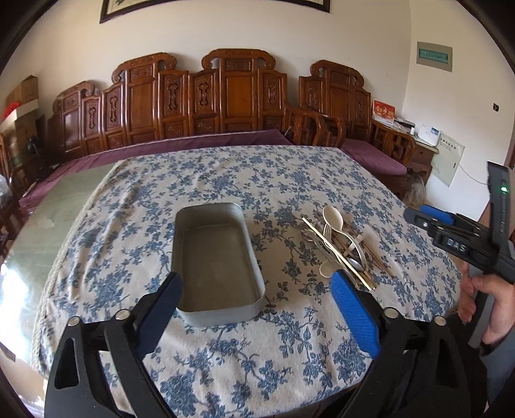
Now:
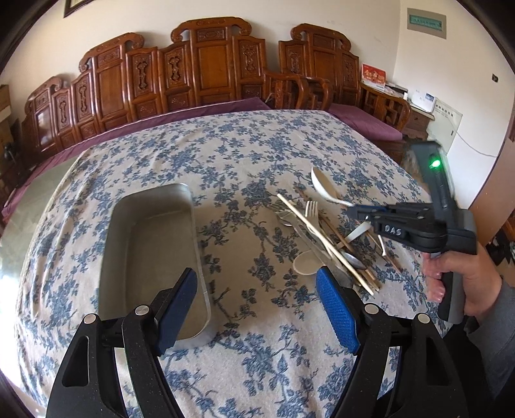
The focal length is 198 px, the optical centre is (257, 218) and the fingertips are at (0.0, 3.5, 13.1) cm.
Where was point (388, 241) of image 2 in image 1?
[383, 256]
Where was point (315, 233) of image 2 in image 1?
[330, 247]
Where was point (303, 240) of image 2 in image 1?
[320, 251]
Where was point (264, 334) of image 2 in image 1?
[294, 312]
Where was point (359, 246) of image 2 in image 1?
[361, 258]
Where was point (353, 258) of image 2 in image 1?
[356, 264]
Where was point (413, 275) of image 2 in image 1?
[402, 281]
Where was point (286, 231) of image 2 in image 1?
[308, 244]
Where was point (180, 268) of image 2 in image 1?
[231, 265]
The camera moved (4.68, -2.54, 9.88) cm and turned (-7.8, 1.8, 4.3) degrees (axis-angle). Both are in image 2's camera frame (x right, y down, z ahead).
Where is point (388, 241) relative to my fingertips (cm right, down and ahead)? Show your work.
Same point in image 1: (383, 256)
Lens distortion: too large to triangulate
Depth by eye ≈ 26.7 cm
Right of the camera ≈ 21.0 cm
Down from the camera ≈ 3.7 cm
From the fingertips = (right, down, depth) - fingertips = (21.0, 3.7, 26.7) - (0.0, 3.5, 13.1) = (21.0, 0.2, 13.6) cm
Would closing now pinch that exact spot? no
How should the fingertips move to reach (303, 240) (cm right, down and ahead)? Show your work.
Same point in image 1: (320, 251)
Lens distortion: too large to triangulate
Depth by eye ≈ 26.9 cm
Right of the camera ≈ 6.4 cm
Down from the camera ≈ 3.0 cm
From the fingertips = (right, down, depth) - fingertips = (6.4, 3.0, 26.9) - (0.0, 3.5, 13.1) = (6.4, -0.5, 13.8) cm
Would closing now pinch that exact spot? no
